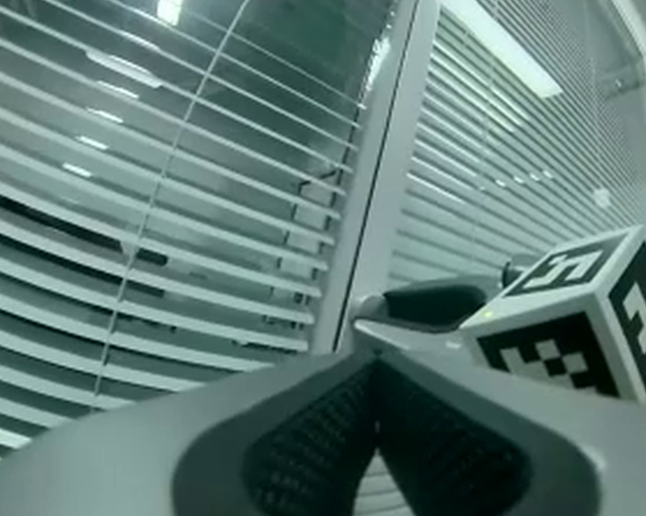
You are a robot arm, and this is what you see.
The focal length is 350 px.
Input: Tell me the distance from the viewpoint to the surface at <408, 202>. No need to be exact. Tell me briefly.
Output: Roughly 0.34 meters.
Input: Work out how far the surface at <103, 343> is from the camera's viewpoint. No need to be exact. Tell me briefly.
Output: 0.23 meters, roughly.
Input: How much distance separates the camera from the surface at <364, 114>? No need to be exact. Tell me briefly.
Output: Somewhere near 0.31 meters.
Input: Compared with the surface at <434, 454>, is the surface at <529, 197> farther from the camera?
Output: Yes
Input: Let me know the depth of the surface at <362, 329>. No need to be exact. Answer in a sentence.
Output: I'd estimate 0.25 meters.
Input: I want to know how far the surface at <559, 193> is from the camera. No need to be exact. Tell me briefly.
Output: Estimated at 0.48 meters.
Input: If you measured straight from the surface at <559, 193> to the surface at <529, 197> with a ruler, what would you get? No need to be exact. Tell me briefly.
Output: 0.10 meters or so.
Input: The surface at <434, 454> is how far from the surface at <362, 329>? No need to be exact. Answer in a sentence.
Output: The distance is about 0.17 meters.
